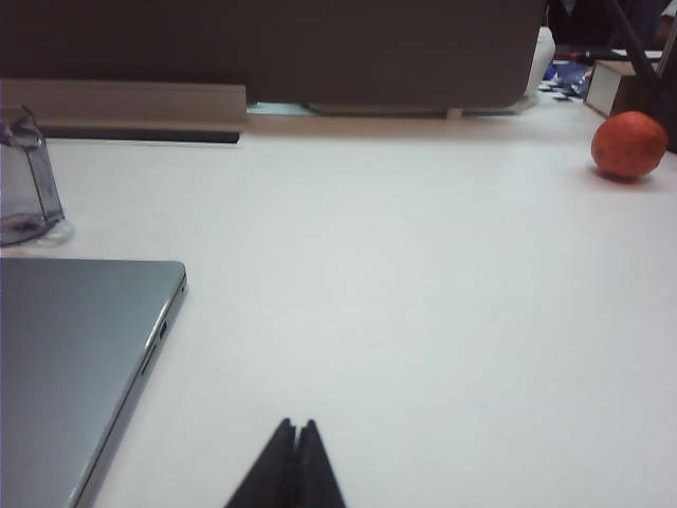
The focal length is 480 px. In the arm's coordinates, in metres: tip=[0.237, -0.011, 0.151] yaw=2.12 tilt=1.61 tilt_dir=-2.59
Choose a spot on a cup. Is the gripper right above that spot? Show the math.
Cup: at (24, 175)
Spot straight below the gripper: below the image
Offset right in the image ≈ -0.256 m
Offset up in the image ≈ 0.303 m
Image right, in the arm's axes = (cos(yaw), sin(yaw)) = (cos(2.12), sin(2.12)) = (-0.522, 0.853)
Image up, in the arm's axes = (-sin(yaw), cos(yaw)) = (-0.853, -0.522)
Move = offset right × image right + offset up × image up = -0.256 × (-0.522, 0.853) + 0.303 × (-0.853, -0.522) = (-0.125, -0.377) m
Target = tip + move = (0.237, -0.011) + (-0.125, -0.377) = (0.112, -0.388) m
Distance to move = √((-0.125)² + (-0.377)²) = 0.397 m
Lined up (within 0.02 m)? 0.397 ≥ 0.02, so no
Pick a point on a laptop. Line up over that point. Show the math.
Laptop: at (73, 349)
Spot straight below the gripper: below the image
Offset right in the image ≈ -0.148 m
Offset up in the image ≈ 0.149 m
Image right, in the arm's axes = (cos(yaw), sin(yaw)) = (cos(2.12), sin(2.12)) = (-0.522, 0.853)
Image up, in the arm's axes = (-sin(yaw), cos(yaw)) = (-0.853, -0.522)
Move = offset right × image right + offset up × image up = -0.148 × (-0.522, 0.853) + 0.149 × (-0.853, -0.522) = (-0.050, -0.204) m
Target = tip + move = (0.237, -0.011) + (-0.050, -0.204) = (0.187, -0.215) m
Distance to move = √((-0.050)² + (-0.204)²) = 0.210 m
Lined up to begin with (within 0.02 m)? 0.210 ≥ 0.02, so no
